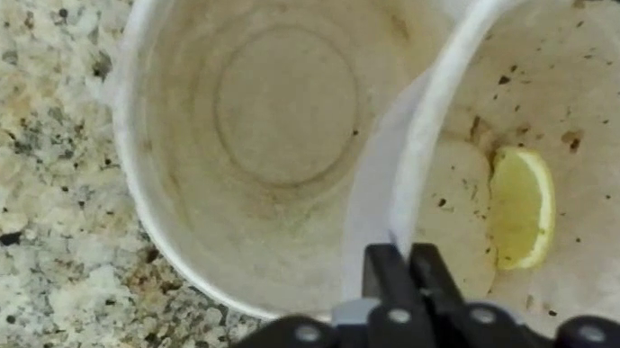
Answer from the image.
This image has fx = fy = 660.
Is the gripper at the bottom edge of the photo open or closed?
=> Closed, or nearly so
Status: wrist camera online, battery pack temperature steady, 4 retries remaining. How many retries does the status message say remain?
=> 4 retries
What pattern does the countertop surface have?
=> Speckled, like granite
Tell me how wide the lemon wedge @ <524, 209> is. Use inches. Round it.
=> 1 in
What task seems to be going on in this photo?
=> Handling or emptying used tubs
